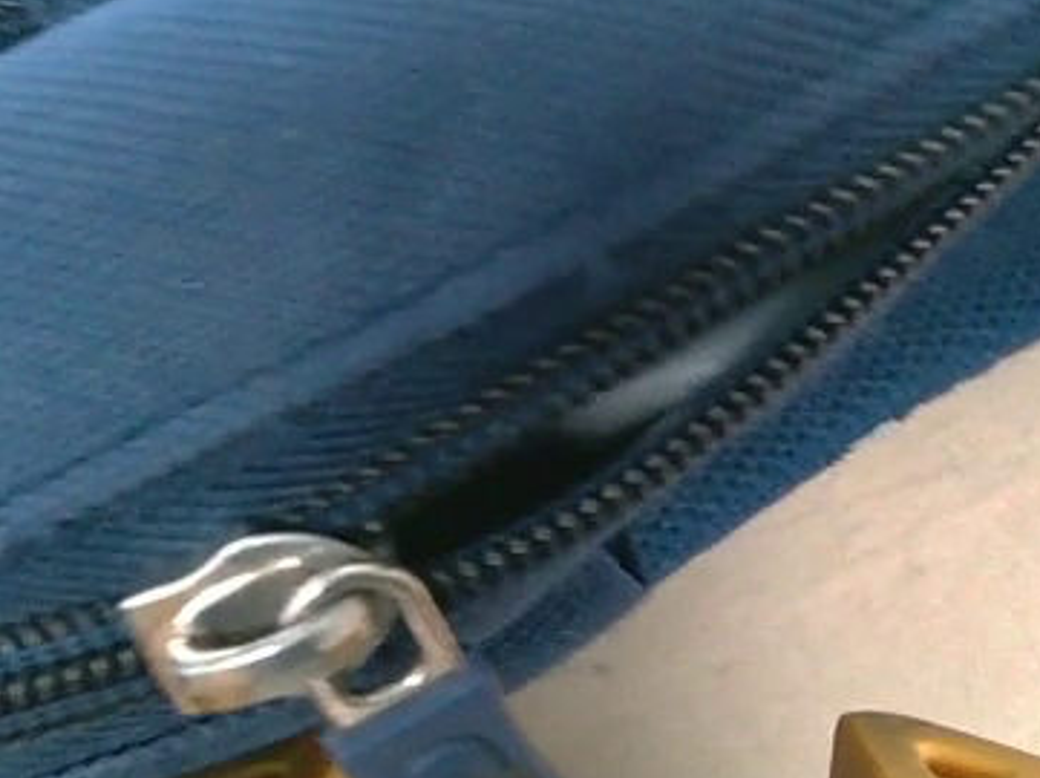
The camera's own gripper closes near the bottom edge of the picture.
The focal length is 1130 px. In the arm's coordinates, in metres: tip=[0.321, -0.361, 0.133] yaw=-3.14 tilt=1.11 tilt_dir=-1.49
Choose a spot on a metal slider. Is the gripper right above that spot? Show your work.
Metal slider: at (266, 620)
Going straight down, the gripper lands at: (594, 771)
Offset right in the image ~ -0.013 m
Offset up in the image ~ -0.004 m
Image right, in the arm's axes = (cos(yaw), sin(yaw)) = (cos(-3.14), sin(-3.14)) = (-1.000, -0.002)
Image up, in the arm's axes = (-sin(yaw), cos(yaw)) = (0.002, -1.000)
Move = offset right * image right + offset up * image up = -0.013 * (-1.000, -0.002) + (-0.004) * (0.002, -1.000) = (0.013, 0.004) m
Goal = tip + move = (0.321, -0.361) + (0.013, 0.004) = (0.334, -0.357) m
Distance to move = sqrt(0.013**2 + 0.004**2) = 0.014 m
Lined up (within 0.02 m)? 0.014 < 0.02, so yes
